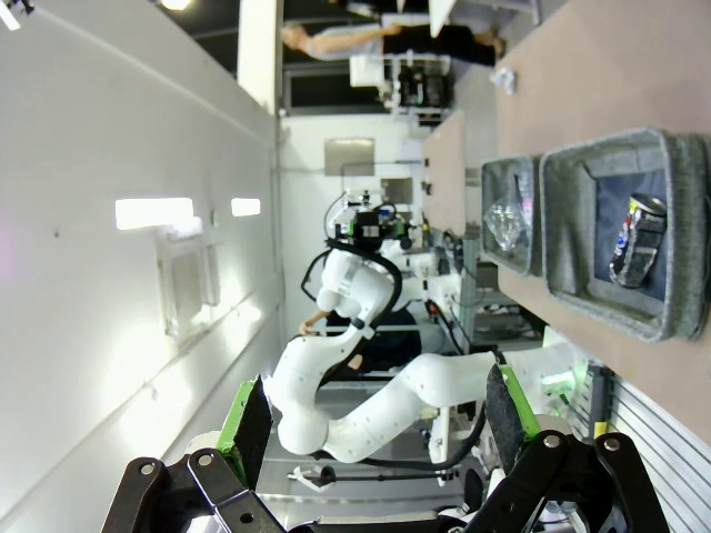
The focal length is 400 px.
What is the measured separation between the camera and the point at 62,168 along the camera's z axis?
1576mm

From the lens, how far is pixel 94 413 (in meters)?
1.723

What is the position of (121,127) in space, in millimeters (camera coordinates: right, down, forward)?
(-1403, -895, 2069)

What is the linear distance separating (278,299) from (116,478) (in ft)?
12.890

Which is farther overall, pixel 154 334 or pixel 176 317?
pixel 176 317

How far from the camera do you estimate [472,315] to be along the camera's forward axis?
189.8 cm

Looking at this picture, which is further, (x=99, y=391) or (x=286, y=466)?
(x=286, y=466)

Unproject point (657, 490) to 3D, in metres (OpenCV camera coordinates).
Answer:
(0.529, 0.375, 0.490)

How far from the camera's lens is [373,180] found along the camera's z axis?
603.9cm

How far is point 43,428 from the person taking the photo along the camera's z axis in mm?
1329

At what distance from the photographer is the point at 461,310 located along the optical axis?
6.269ft

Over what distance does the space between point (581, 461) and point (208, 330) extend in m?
3.488

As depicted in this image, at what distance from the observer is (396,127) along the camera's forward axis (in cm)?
595.2

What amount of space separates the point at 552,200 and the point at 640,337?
27.9cm

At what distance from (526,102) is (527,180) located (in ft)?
0.682

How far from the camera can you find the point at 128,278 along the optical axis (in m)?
2.179

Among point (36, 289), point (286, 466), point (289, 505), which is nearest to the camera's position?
point (36, 289)

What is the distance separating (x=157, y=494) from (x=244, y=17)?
6918 mm

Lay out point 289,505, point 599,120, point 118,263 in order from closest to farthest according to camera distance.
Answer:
point 599,120
point 118,263
point 289,505

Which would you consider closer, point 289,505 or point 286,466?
point 289,505

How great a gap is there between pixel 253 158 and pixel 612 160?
4.831 metres

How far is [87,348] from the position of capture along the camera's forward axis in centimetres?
173.8

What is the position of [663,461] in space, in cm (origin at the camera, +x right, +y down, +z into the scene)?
(52.8, 31.7, 49.1)
